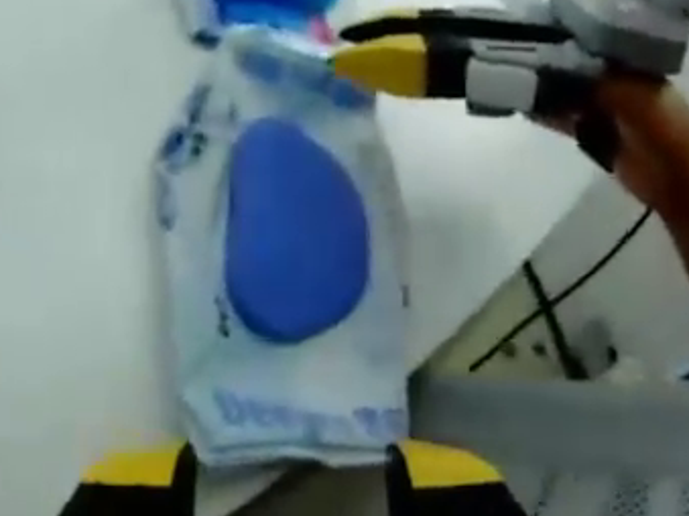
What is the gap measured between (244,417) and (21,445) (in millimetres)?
75

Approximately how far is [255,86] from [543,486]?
0.775ft

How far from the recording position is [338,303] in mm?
191

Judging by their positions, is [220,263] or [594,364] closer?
[220,263]

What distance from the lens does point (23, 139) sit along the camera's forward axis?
12.9 centimetres

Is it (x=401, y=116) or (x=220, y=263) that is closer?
(x=220, y=263)

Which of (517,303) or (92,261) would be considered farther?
(517,303)

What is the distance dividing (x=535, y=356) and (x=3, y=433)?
7.593 ft

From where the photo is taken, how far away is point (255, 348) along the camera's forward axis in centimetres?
15.9

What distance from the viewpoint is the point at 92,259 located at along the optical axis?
0.441 feet

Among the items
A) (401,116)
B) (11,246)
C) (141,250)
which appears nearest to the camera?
(11,246)

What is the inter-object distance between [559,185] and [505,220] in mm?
291

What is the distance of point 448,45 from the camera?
0.185 meters

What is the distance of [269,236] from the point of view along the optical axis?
180 millimetres

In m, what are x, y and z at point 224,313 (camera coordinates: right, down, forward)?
(-0.044, 0.021, 0.155)

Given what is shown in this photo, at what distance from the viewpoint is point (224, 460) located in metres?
0.124

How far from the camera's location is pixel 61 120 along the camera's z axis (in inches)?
5.66

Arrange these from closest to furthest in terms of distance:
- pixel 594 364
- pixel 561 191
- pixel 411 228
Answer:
pixel 411 228, pixel 561 191, pixel 594 364

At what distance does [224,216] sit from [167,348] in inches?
2.36

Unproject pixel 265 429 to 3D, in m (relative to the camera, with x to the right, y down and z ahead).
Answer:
(-0.026, 0.058, 0.137)

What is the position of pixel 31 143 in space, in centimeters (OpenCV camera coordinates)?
(-12.0, -4.6, 13.2)

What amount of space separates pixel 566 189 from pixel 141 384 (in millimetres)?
659

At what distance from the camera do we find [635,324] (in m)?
1.814
